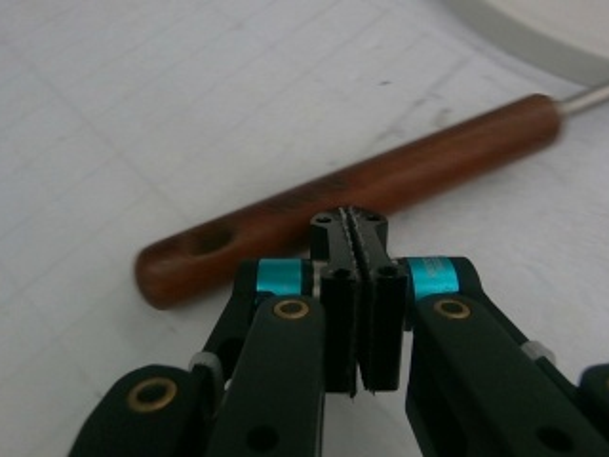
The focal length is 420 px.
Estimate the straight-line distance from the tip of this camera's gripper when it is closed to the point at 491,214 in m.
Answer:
0.05

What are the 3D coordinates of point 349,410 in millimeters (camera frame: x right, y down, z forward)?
(11, 46, 103)

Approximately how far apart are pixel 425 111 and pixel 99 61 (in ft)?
0.41

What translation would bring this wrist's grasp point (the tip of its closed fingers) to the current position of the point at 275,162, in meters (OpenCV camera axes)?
(-0.018, -0.028, 0.024)

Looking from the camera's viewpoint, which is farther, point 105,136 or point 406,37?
point 406,37

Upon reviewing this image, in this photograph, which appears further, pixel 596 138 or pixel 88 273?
pixel 596 138

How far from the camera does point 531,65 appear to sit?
0.512ft

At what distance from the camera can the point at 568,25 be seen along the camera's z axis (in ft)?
0.49

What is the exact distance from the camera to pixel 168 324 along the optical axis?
0.11 metres

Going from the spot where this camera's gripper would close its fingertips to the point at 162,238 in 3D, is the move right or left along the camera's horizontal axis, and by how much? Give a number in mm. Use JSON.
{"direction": "left", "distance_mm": 51}

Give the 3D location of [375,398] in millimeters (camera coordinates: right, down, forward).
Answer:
(18, 42, 103)

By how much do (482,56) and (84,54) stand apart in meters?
0.15

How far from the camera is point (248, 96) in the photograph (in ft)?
0.49

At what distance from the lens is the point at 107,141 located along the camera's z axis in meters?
0.14

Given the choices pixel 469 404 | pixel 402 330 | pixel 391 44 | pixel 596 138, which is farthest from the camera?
pixel 391 44

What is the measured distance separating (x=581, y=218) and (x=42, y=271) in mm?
163

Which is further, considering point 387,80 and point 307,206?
point 387,80

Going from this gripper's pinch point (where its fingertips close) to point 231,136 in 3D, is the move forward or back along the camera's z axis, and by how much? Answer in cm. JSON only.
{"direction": "forward", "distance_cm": 2.9}

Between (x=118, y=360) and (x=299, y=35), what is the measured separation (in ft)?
0.44

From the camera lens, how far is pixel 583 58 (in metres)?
0.15

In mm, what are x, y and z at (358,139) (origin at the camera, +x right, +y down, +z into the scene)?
(18, -30, 141)

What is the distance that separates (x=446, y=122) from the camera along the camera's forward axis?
0.14 metres

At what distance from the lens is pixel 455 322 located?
64 millimetres

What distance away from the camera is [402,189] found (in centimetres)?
12.0

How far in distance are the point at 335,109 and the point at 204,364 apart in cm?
10.7

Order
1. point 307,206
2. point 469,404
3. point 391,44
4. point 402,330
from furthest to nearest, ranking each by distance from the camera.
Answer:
point 391,44, point 307,206, point 402,330, point 469,404
